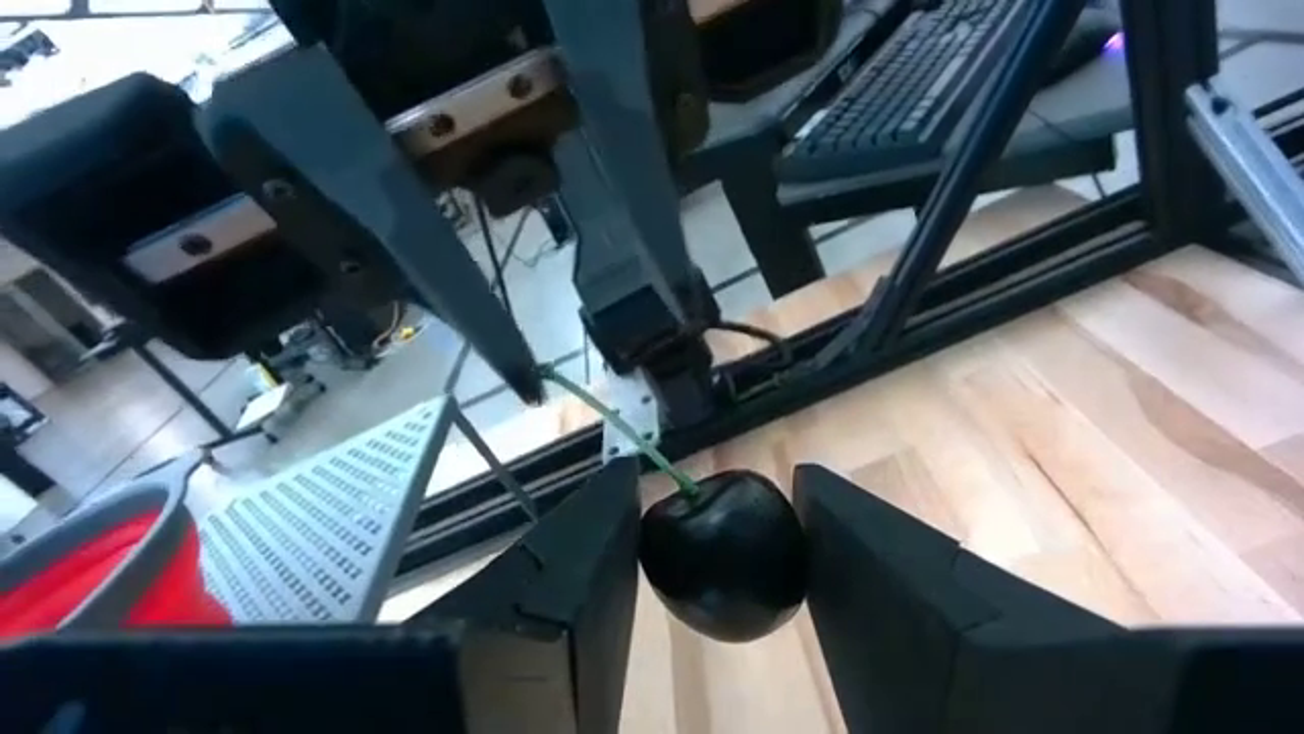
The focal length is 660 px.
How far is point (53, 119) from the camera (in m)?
0.125
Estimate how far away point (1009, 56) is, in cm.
38.9
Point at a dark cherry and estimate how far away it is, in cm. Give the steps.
Pixel: (722, 537)
Edges: (658, 595), (799, 524)
Size in pixels = √((799 − 658)² + (595 − 524)²) = 158 px
Real size ≈ 2.2 cm
Distance from the camera = focal length × real size / size in pixels = 660 × 2.2 / 158 = 9.2 cm
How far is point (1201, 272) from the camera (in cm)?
41.9
